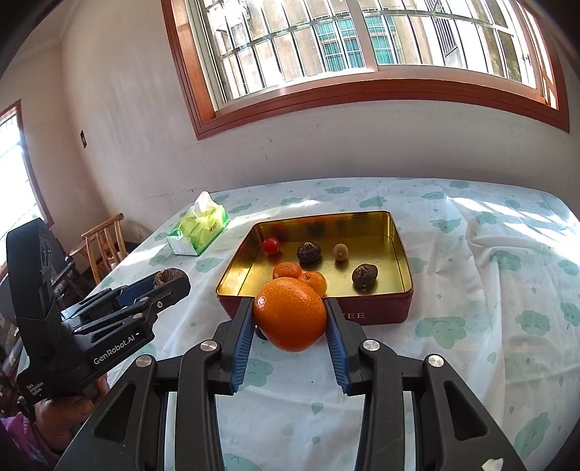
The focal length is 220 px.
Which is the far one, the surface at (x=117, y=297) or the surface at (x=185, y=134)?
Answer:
The surface at (x=185, y=134)
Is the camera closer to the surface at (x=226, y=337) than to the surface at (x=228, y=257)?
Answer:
Yes
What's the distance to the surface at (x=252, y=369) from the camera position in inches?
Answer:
8.7 inches
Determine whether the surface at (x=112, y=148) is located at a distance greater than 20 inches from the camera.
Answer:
Yes
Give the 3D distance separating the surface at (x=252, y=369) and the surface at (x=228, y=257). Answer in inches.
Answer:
9.2 inches
